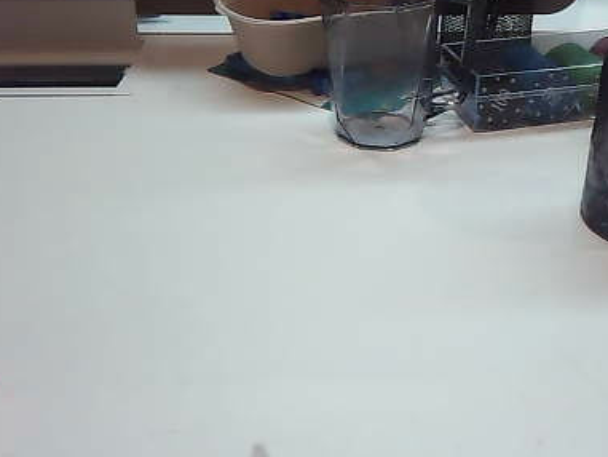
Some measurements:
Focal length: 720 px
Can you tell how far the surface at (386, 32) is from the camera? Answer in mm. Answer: Looks like 451 millimetres.
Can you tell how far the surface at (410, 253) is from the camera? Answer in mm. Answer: Looks like 391 millimetres.
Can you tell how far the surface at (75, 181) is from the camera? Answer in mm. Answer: Looks like 474 millimetres.
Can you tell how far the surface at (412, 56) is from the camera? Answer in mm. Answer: Looks like 461 millimetres.
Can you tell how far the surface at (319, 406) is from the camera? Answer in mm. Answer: Looks like 302 millimetres.
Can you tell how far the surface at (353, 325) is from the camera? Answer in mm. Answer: Looks like 344 millimetres.
